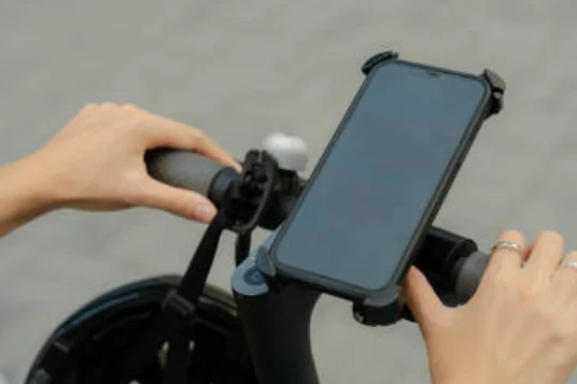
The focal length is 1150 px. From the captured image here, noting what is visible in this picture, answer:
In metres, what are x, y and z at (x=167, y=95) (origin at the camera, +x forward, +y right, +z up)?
(2.94, -0.31, 0.25)

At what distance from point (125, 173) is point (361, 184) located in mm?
271

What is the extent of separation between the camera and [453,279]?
870 millimetres

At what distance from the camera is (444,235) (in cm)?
88

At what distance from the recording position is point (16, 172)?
42.2 inches

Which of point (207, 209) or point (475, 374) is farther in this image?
point (207, 209)

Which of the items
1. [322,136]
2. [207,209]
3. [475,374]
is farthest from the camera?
[322,136]

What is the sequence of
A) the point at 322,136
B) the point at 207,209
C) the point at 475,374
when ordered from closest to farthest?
the point at 475,374 → the point at 207,209 → the point at 322,136

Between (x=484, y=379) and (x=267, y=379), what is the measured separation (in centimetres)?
24

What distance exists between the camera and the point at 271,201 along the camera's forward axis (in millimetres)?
941

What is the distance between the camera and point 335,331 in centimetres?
231

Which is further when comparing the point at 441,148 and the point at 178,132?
the point at 178,132

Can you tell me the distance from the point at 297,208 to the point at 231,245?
65.4 inches

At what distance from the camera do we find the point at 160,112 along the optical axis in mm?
2904

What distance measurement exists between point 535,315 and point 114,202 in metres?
0.42

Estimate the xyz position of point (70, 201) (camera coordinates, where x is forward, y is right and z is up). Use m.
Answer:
(1.06, -0.20, -0.01)

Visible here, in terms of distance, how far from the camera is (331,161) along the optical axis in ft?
2.91

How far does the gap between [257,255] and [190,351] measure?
0.20 metres

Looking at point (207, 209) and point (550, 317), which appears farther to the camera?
point (207, 209)

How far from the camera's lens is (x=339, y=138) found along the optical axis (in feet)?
2.96

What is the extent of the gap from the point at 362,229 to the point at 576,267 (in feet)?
0.53

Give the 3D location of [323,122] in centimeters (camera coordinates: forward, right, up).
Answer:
(281, 9, 17)

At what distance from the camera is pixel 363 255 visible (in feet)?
2.71
